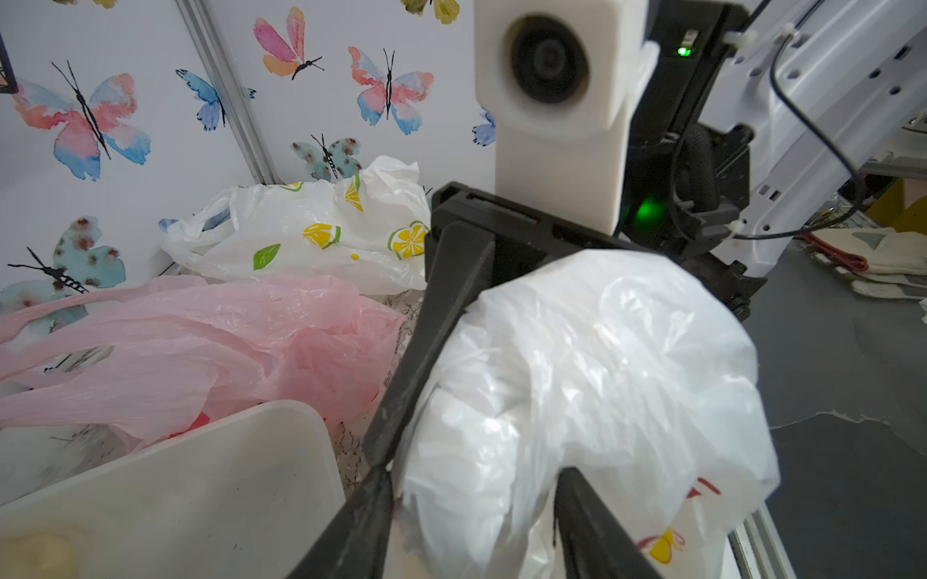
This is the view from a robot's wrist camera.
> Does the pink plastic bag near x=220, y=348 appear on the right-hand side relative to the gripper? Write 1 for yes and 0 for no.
0
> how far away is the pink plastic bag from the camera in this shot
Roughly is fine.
27 centimetres
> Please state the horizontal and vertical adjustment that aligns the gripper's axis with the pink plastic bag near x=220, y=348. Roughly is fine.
21 centimetres to the left / 7 centimetres down
